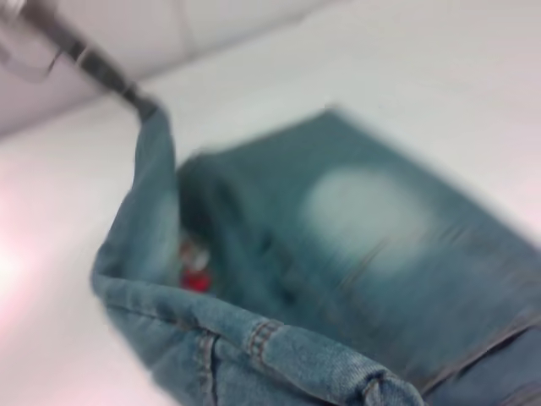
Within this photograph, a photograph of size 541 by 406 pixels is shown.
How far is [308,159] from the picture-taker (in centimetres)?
55.9

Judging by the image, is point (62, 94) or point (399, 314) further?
point (62, 94)

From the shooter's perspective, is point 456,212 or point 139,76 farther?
point 139,76

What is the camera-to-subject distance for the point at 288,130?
619mm

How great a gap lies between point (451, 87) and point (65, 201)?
1.568ft

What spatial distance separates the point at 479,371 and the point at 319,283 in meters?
0.13

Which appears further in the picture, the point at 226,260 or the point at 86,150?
the point at 86,150

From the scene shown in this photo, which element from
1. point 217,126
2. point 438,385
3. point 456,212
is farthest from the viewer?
point 217,126

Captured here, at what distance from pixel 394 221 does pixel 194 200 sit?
0.705 ft

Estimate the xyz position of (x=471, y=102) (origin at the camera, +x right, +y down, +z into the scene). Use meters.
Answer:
(0.215, -0.112, 0.570)

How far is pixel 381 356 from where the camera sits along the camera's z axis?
0.34m

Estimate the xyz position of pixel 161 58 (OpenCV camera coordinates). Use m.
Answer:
(-0.186, -0.238, 0.839)

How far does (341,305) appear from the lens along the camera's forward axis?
1.240 feet

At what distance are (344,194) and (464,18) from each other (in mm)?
423

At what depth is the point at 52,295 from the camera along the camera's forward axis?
1.617 ft

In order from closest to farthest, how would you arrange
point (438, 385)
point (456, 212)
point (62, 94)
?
point (438, 385), point (456, 212), point (62, 94)

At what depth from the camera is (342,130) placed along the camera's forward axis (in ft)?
1.91

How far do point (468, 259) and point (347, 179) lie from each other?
0.516 feet

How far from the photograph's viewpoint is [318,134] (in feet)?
1.95

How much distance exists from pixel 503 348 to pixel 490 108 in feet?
1.04

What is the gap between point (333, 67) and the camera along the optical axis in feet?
2.39

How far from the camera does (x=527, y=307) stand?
1.108ft

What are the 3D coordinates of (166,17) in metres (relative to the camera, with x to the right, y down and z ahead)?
(-0.170, -0.293, 0.807)
